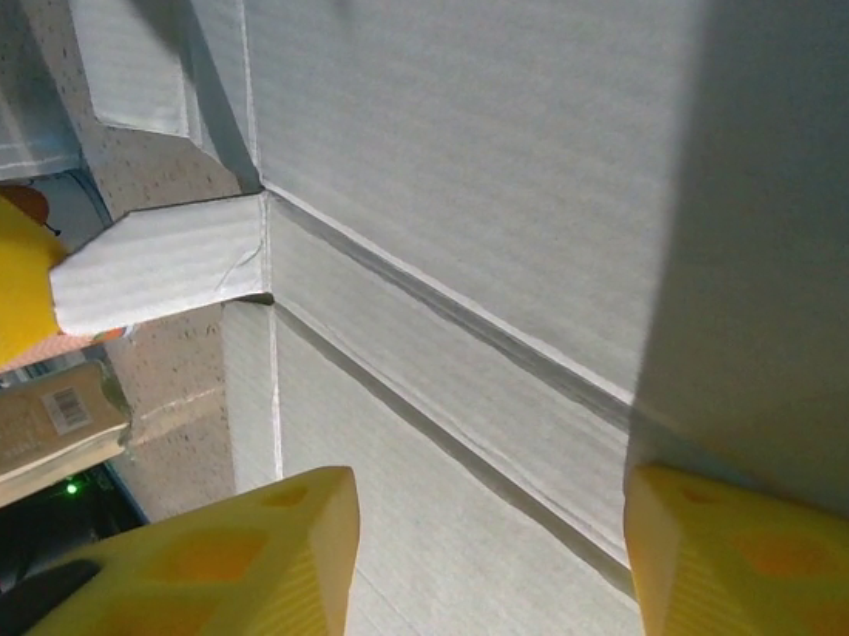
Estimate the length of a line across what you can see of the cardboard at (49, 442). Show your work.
True size ≈ 4.9 cm
Endpoints: (23, 383), (64, 476)
Apparent size = √((64 - 23)² + (476 - 383)²) = 102 px
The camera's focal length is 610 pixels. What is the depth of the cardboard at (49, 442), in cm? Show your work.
Distance from the camera = focal length · true size / apparent size = 610 · 4.9 / 102 = 29.3 cm
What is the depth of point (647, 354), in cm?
8.6
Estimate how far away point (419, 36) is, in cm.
9.9
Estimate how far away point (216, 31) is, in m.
0.142
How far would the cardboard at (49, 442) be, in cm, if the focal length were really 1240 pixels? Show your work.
Distance from the camera = focal length · true size / apparent size = 1240 · 4.9 / 102 = 59.6 cm
